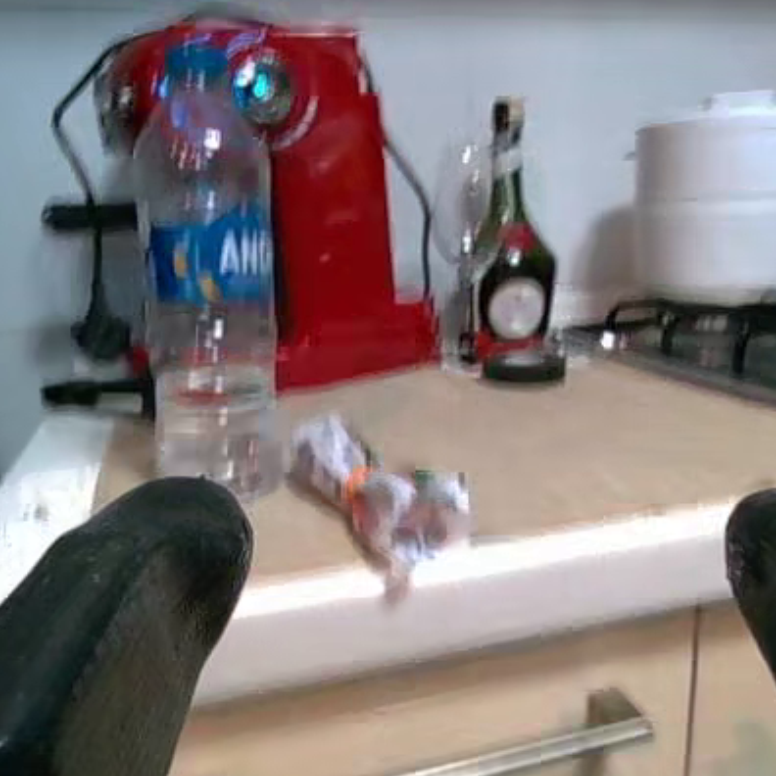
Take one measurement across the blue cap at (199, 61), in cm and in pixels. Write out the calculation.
Physical size ≈ 4.2 cm
Edge pixels: (165, 61), (226, 61)
Size in pixels = 226 - 165 = 61 px
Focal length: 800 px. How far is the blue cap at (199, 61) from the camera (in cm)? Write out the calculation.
Depth = focal length · physical size / size in pixels = 800 · 4.2 / 61 = 55.1 cm
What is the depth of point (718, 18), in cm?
86.6
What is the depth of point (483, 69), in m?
0.821
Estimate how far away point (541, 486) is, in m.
0.417
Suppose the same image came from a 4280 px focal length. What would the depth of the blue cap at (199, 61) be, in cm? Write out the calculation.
Depth = focal length · physical size / size in pixels = 4280 · 4.2 / 61 = 294.7 cm
